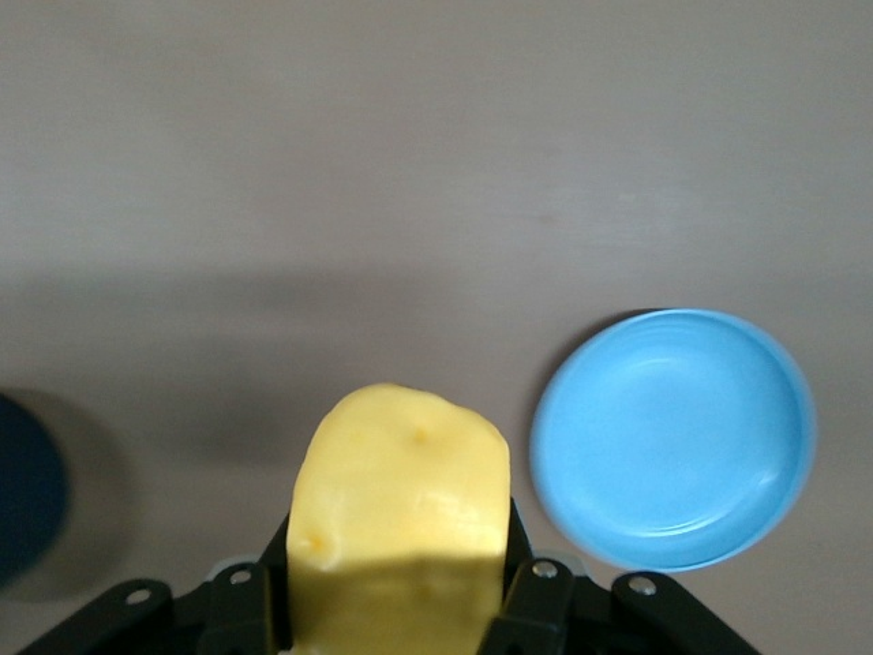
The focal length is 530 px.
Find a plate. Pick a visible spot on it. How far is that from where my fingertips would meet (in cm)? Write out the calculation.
Where the fingertips would meet: pixel (405, 521), depth: about 16.4 cm
Plate: pixel (674, 433), depth: about 38.7 cm
Forward = object depth - fingertip depth = 38.7 - 16.4 = 22.3 cm
Right of the fingertips: about 18.4 cm
Down from the fingertips: about 1.7 cm
Total distance = sqrt(forward^2 + right^2 + down^2) = sqrt(22.3^2 + 18.4^2 + 1.7^2) = 29.0 cm
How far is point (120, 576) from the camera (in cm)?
41.7
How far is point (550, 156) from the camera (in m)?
0.366
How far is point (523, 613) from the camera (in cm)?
9.5
